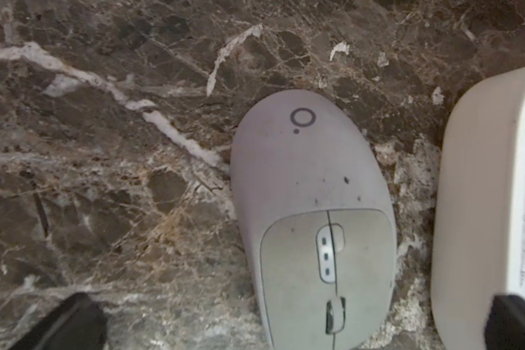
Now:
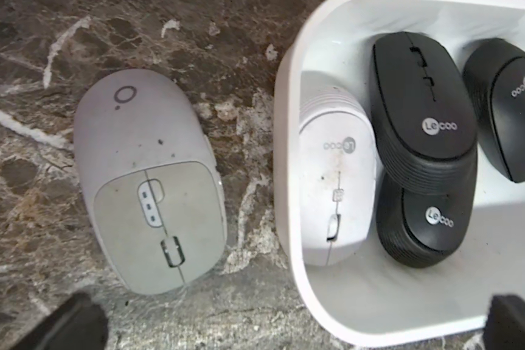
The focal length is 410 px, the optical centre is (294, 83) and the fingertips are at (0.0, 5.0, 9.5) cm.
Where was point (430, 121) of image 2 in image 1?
out of view
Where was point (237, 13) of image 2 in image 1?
[407, 47]
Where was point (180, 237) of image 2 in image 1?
[348, 298]
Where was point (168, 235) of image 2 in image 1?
[337, 295]
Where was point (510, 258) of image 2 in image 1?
out of view
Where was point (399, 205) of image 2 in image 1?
out of view
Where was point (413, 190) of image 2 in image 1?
out of view
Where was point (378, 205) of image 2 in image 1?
out of view
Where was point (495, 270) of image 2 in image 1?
out of view
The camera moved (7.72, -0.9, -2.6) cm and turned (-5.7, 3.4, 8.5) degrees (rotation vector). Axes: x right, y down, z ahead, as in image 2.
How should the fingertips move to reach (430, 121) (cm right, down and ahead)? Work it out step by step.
Same point in image 1: out of view, so can't triangulate
Depth ≈ 22.7 cm
Right of the camera = (x − centre x) × depth / focal length = (430 − 294) × 22.7 / 410 = 7.5 cm
Down from the camera = (y − centre y) × depth / focal length = (121 − 83) × 22.7 / 410 = 2.1 cm
From the fingertips = (right, down, depth) − fingertips = (7.5, 2.1, 22.7) − (0.0, 5.0, 9.5) = (7.5, -2.9, 13.2) cm
Would closing now pinch that exact spot? no
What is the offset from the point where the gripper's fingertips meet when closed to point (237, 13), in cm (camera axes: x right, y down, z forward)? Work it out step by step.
Same point in image 1: (407, 47)
Lens distortion: small
With the camera's turn undone = (407, 47) rotated by (5.7, -3.4, -8.5) degrees = (373, -8)
Disparity in x = 373 − 237 = 136 px
Pixels from centre = 373 − 294 = 79 px
Depth = (focal length × move right − pixels from centre × move ahead) / disparity = (410 × 7.72 − 79 × (-2.6)) / 136 = (3165.2 − (-205.4)) / 136 = 3370.6 / 136 = 24.8 cm
Right of the camera ≈ -3.5 cm
Down from the camera ≈ -4.0 cm
From the fingertips = (right, down, depth) − fingertips = (-3.5, -4.0, 24.8) − (0.0, 5.0, 9.5) = (-3.5, -9.0, 15.3) cm
Would closing now pinch that exact spot? no
